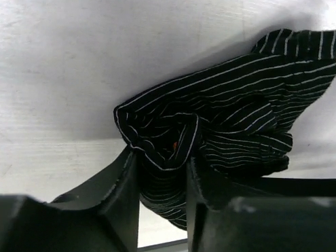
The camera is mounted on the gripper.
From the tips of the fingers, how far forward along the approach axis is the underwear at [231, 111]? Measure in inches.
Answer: 0.6in.
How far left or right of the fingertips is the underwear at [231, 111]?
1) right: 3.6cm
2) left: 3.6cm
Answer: 1
